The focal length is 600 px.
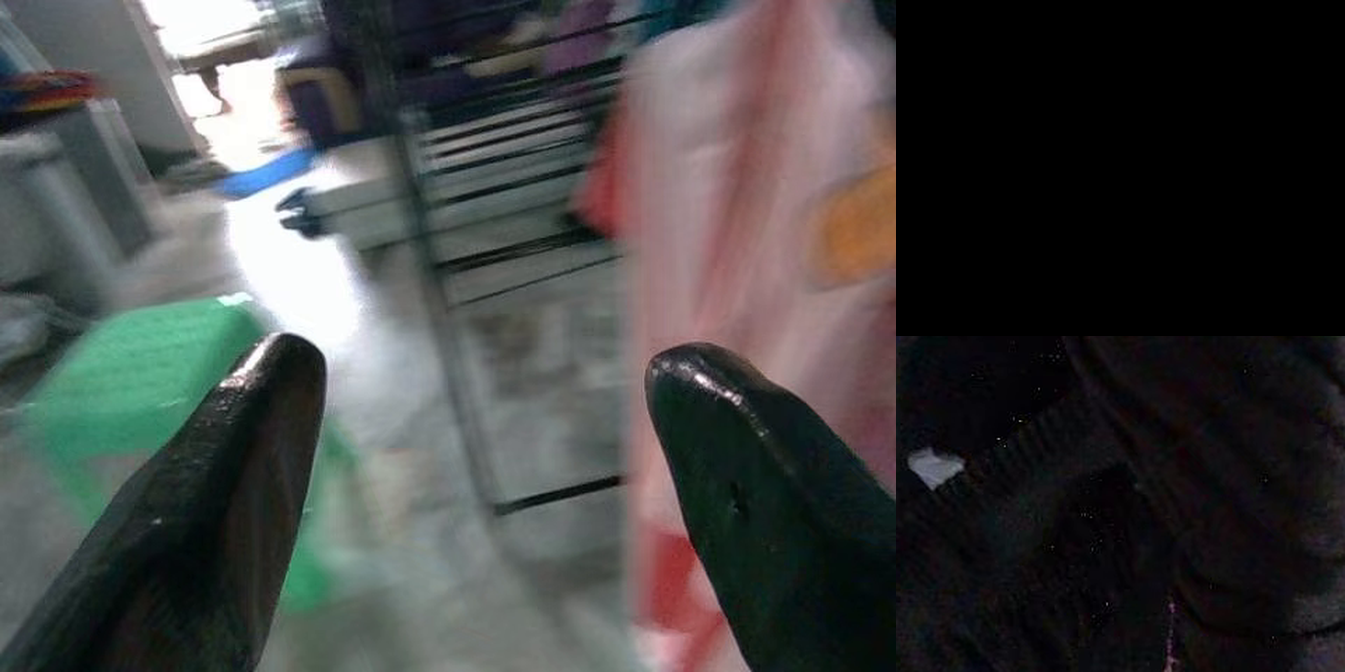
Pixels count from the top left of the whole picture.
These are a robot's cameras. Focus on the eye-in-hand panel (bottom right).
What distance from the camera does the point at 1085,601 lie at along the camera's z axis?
4.66 inches

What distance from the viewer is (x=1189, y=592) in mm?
64

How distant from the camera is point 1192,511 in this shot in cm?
6.3

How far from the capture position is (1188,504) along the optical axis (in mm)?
63

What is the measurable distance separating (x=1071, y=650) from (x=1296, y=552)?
2.75 inches

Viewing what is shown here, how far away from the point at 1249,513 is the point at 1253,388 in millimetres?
13

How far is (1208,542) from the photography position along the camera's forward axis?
6.2cm

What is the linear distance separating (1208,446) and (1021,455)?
0.054m

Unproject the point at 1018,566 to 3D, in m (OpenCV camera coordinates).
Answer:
(-0.020, 0.012, 0.123)

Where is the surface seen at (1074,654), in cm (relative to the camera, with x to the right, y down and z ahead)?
(-0.8, 2.9, 11.7)

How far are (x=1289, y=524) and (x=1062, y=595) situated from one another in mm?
72

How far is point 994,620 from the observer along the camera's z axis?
0.128 m

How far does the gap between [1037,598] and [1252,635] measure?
0.071 m

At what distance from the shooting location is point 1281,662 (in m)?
0.060

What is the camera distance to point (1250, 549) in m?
0.060

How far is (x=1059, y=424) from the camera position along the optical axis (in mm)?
103

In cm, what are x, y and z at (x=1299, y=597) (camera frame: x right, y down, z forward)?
(1.8, 0.9, 5.7)
